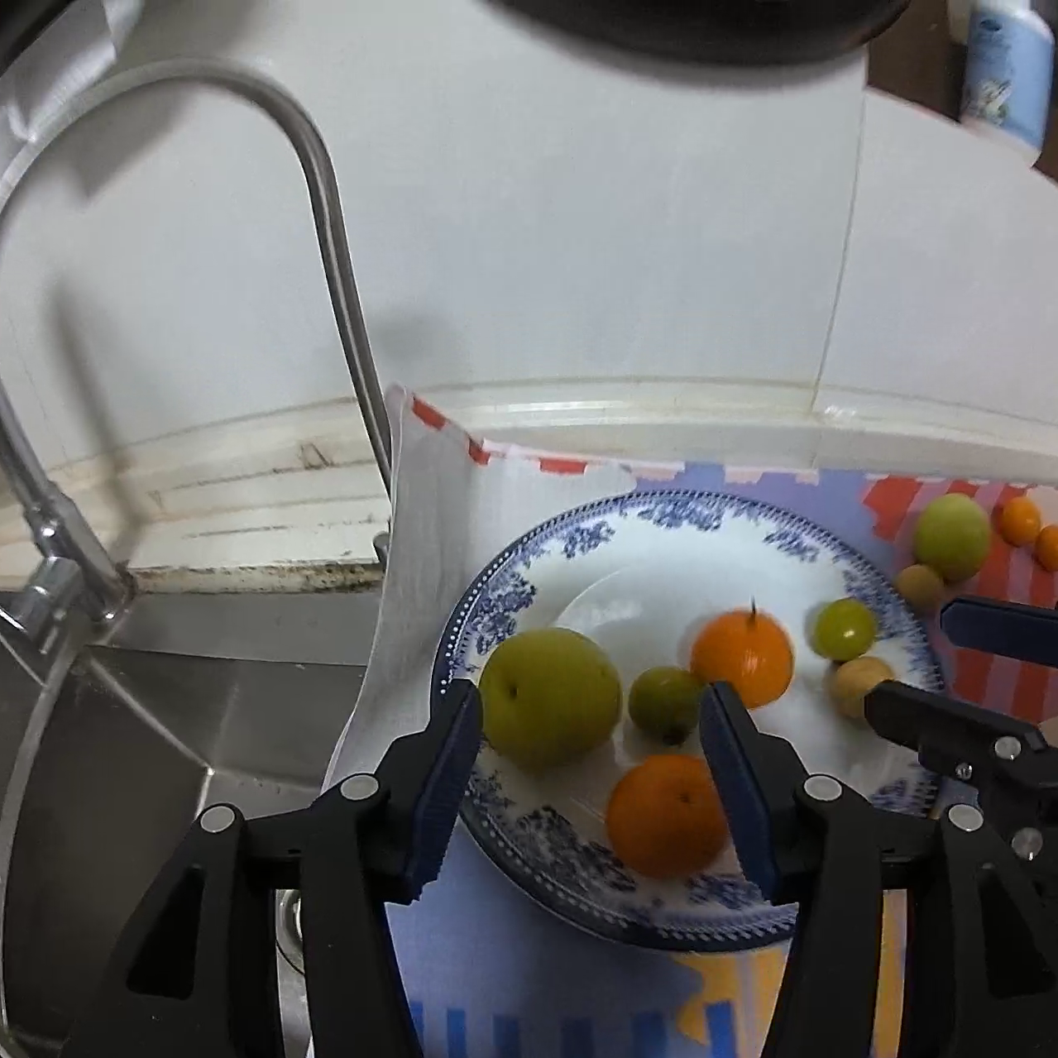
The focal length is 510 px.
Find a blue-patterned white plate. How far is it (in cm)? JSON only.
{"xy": [635, 572], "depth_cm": 24.2}
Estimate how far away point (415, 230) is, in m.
0.20
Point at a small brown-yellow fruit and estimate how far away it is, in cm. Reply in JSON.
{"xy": [855, 677], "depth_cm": 17.9}
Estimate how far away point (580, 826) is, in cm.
15.5
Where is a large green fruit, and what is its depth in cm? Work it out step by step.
Pixel: (548, 685)
Edges: (530, 630), (567, 762)
Apparent size = √((567 - 530)² + (762 - 630)²) = 137 px
True size ≈ 4.5 cm
Distance from the camera = focal length · true size / apparent size = 510 · 4.5 / 137 = 16.8 cm
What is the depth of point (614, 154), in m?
0.18
